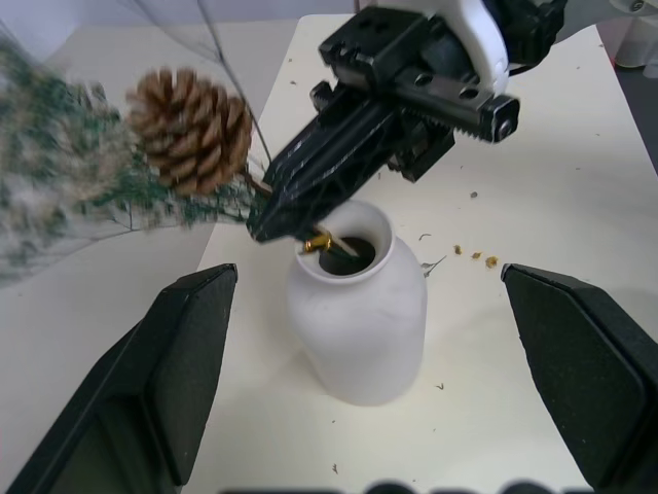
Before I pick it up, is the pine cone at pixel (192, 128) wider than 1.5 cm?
Yes.

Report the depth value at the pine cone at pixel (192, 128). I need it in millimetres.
Roughly 131 mm.

